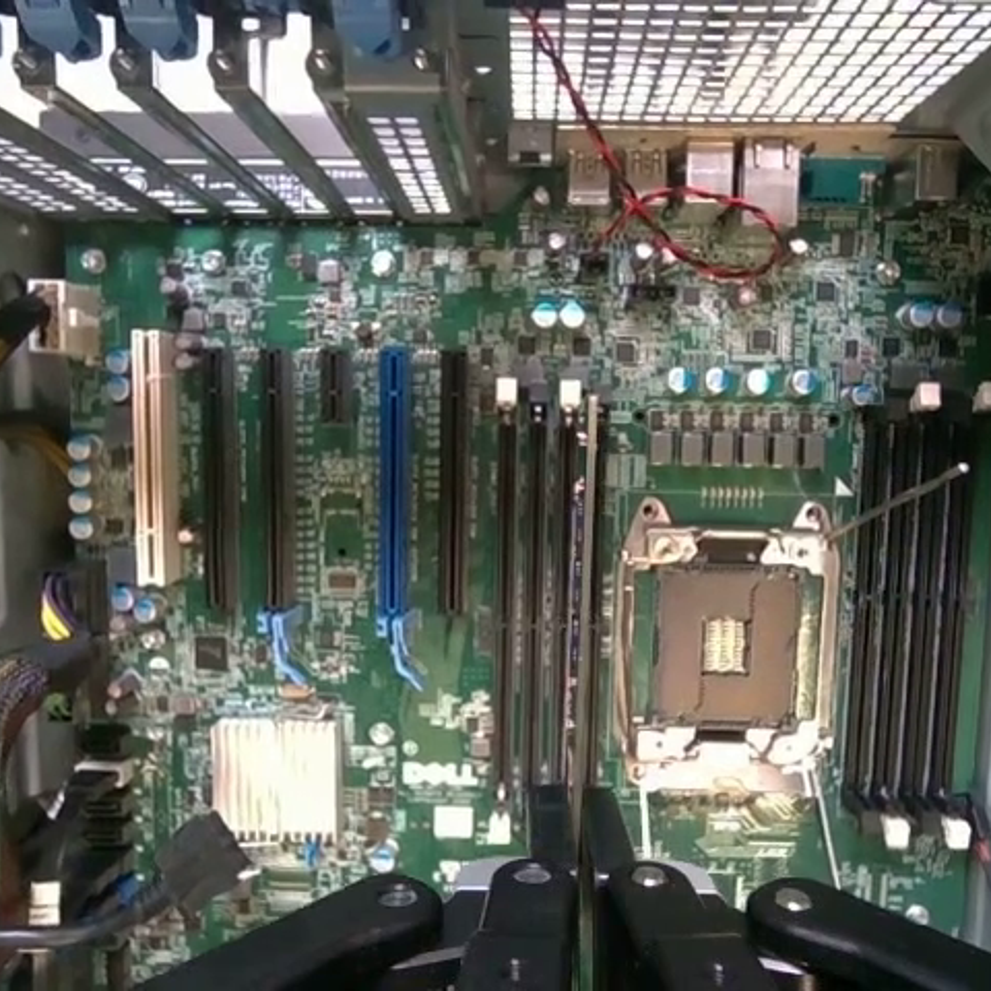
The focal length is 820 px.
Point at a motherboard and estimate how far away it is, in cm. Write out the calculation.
Pixel: (461, 515)
Edges: (111, 589), (989, 540)
Apparent span = √((989 - 111)² + (589 - 540)²) = 879 px
True span ≈ 31.0 cm
Distance = focal length · true span / apparent span = 820 · 31.0 / 879 = 28.9 cm
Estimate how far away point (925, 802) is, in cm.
28.2
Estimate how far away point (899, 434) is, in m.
0.274
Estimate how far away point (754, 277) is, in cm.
27.4
